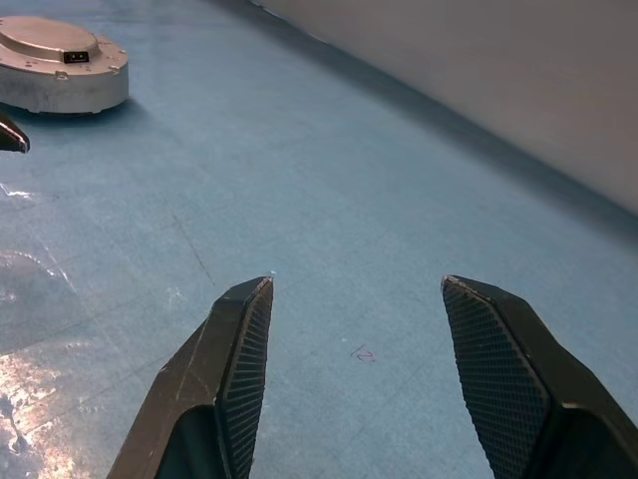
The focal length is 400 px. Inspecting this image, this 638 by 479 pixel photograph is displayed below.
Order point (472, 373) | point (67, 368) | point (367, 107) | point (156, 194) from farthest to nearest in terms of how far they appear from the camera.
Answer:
point (367, 107), point (156, 194), point (67, 368), point (472, 373)

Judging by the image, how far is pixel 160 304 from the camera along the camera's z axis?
22.3 cm

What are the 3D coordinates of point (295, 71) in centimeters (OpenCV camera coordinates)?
(-2.7, -25.0, 58.2)

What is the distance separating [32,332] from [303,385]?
0.450 feet

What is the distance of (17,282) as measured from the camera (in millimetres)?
210

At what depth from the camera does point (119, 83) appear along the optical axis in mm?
347

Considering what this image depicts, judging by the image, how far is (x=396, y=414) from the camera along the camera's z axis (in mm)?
207

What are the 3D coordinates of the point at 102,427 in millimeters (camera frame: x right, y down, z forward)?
(-91, 80, 167)

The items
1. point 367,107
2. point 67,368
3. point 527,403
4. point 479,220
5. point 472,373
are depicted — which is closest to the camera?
point 527,403

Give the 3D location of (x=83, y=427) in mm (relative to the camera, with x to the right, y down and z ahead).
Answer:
(-98, 79, 165)

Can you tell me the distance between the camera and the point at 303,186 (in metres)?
0.355

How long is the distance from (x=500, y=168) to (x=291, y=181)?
30.0 cm

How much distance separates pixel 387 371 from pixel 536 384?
171mm

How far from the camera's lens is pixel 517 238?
0.384 m

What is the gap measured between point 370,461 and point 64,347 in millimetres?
157

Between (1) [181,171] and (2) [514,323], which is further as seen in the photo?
(1) [181,171]

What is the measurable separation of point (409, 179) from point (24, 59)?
352mm

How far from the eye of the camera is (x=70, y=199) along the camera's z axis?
0.269m

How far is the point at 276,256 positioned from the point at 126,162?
15.1cm

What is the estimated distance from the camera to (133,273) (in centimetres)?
23.4

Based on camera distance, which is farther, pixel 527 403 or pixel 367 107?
pixel 367 107

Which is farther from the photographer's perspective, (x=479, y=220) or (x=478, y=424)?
(x=479, y=220)

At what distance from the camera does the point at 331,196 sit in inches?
13.97
